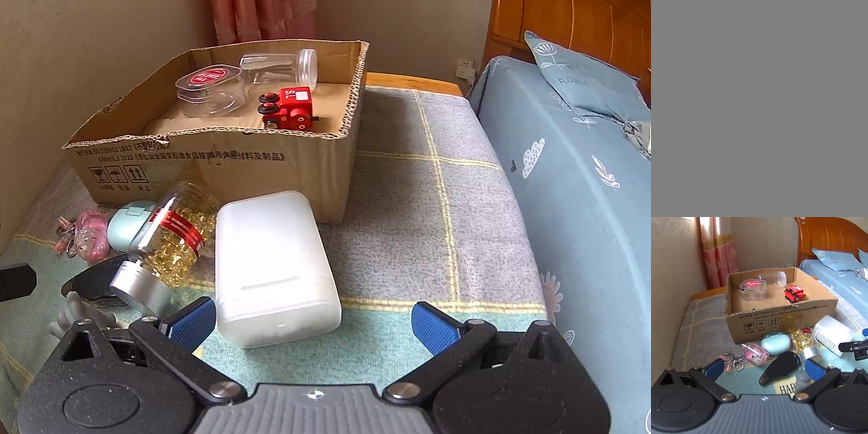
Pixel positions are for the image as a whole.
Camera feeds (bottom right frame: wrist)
Find how much deeper the mint case located at column 776, row 343 is than the black case located at column 780, row 370 in this image. A rough figure will do.
32 millimeters.
How much farther from the camera is the red toy train located at column 794, row 293 than the pink keychain charm located at column 756, row 354? A rough figure will do.
102 millimeters.
camera to the white plastic box located at column 833, row 332 longer than camera to the wooden headboard located at column 834, row 239?
No.
When you look at this photo, can you tell me which of the two, the spot at pixel column 722, row 333 or the red label located at column 753, row 284, is positioned farther away from the camera that took it?
The red label located at column 753, row 284.
Determine whether the cardboard box located at column 782, row 319 is positioned at a distance of less than 600 millimeters from the camera.
Yes.
Work out how far the red toy train located at column 794, row 293 is from the pink keychain charm located at column 756, row 354. A rough figure will do.
196 millimeters.
